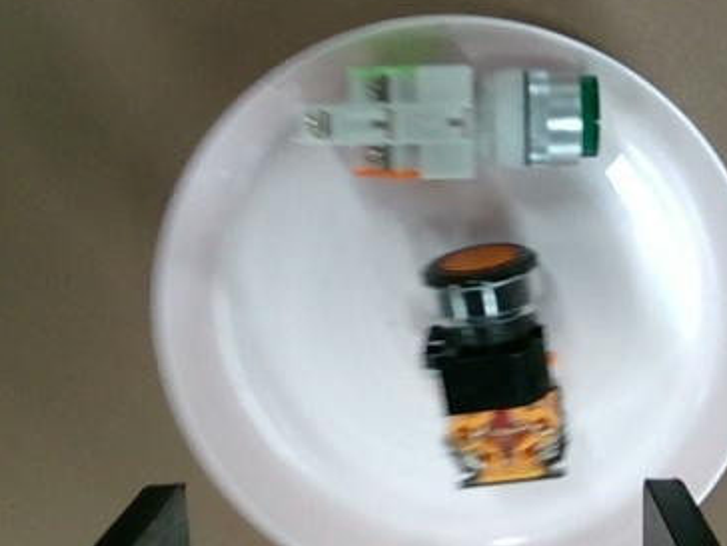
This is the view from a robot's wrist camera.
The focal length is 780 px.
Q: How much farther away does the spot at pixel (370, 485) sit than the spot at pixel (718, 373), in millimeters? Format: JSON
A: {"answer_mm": 42}
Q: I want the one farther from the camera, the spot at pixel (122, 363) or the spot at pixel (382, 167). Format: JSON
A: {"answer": "spot at pixel (122, 363)"}
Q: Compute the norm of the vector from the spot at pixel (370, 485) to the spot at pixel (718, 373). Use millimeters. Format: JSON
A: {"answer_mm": 121}
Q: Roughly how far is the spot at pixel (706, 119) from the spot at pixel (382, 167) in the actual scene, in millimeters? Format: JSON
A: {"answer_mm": 99}
